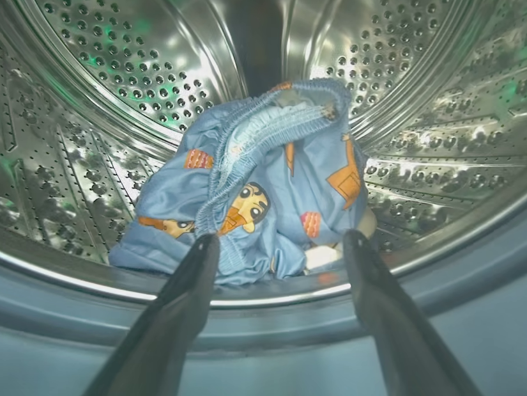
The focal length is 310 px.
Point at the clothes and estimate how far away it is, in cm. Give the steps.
Position in the image: (257, 180)
Edges: (220, 104), (250, 283)
Apparent size = √((250 - 220)² + (283 - 104)²) = 181 px
Real size ≈ 11.3 cm
Distance = focal length · real size / apparent size = 310 · 11.3 / 181 = 19.4 cm
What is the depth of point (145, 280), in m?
0.17
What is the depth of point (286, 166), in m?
0.20
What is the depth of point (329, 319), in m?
0.16
